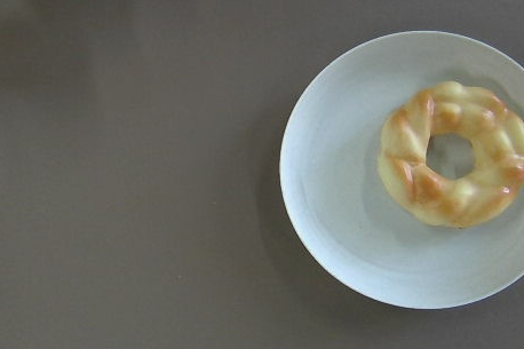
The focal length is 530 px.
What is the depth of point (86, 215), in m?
0.433
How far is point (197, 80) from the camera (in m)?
0.440
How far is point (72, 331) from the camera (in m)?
0.421
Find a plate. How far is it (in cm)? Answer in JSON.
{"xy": [399, 261], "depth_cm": 39.5}
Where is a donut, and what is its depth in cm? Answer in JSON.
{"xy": [470, 112], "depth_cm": 37.9}
